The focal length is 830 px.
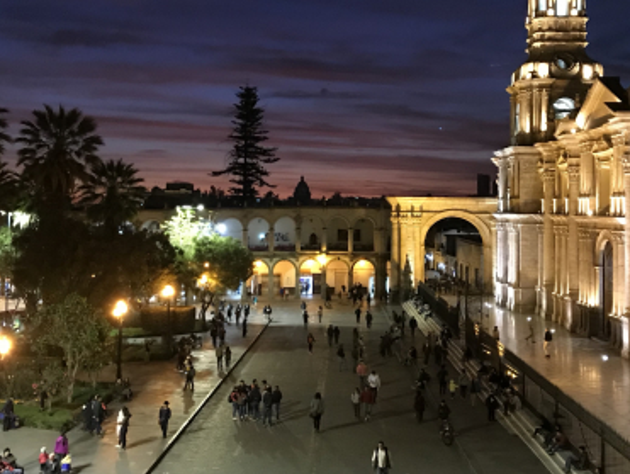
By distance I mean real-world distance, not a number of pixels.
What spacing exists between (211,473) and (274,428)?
4163 millimetres

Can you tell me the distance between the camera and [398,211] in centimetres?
5883

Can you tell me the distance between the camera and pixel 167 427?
21.6 m

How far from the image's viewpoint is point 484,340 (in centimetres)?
3106

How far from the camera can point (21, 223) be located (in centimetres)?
4879

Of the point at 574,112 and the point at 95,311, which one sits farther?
the point at 574,112

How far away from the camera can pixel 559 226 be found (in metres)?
42.4

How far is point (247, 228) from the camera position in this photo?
64.4 m

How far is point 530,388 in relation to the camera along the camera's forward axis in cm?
2566

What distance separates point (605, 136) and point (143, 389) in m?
21.7

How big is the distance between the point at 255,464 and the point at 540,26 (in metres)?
35.1

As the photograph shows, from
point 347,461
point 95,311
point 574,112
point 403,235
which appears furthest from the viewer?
point 403,235

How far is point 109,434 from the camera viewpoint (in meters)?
22.0

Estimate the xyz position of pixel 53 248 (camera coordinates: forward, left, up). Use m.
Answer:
(30.27, 9.47, -0.40)

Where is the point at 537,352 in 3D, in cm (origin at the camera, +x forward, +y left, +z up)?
(3269, -871, -449)

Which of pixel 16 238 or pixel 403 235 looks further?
pixel 403 235

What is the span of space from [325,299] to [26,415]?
3343cm

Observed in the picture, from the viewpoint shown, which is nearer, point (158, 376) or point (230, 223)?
point (158, 376)

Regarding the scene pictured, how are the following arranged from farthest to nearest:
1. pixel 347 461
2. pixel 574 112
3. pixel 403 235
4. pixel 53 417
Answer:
1. pixel 403 235
2. pixel 574 112
3. pixel 53 417
4. pixel 347 461

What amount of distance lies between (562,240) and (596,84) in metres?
9.27

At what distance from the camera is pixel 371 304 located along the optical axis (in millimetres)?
54558

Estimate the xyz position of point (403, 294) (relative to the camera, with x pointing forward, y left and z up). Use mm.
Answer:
(55727, -5919, -3818)

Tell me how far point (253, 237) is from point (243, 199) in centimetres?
690
